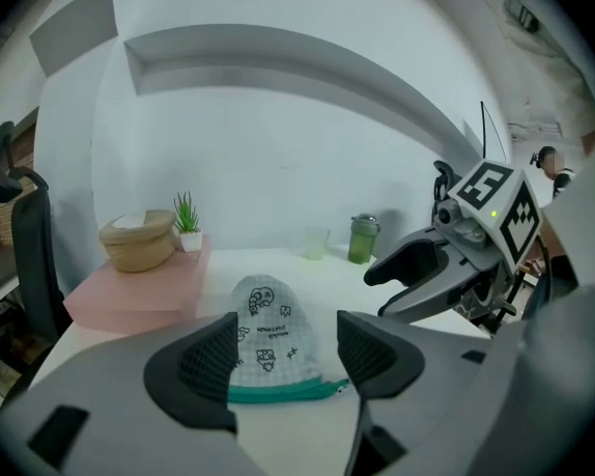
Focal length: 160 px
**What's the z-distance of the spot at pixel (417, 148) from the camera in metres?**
~0.693m

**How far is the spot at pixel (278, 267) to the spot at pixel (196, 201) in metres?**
~0.362m

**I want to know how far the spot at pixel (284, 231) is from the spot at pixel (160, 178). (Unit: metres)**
~0.495m

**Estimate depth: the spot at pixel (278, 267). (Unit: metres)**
~0.424m

